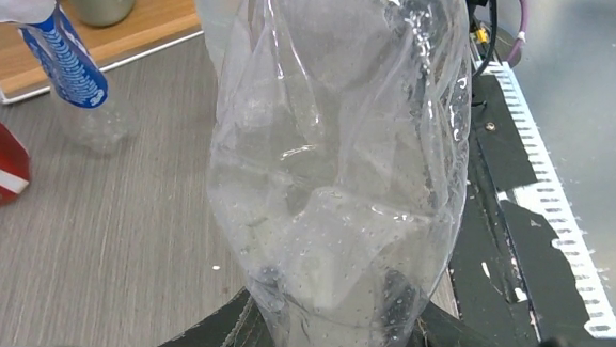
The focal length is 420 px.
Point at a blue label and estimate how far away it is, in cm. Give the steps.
Position in the image: (79, 82)
Endpoints: (42, 23), (94, 107)
Size in the image = sqrt((94 - 42)^2 + (107 - 23)^2) = 99 px
Actual size: about 6.8 cm
Distance from the camera = focal length * actual size / size in the image = 420 * 6.8 / 99 = 28.8 cm
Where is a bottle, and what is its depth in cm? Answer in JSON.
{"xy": [93, 120], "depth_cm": 34.3}
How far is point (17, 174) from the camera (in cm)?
34.2
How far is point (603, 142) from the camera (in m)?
0.43
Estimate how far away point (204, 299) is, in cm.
32.4
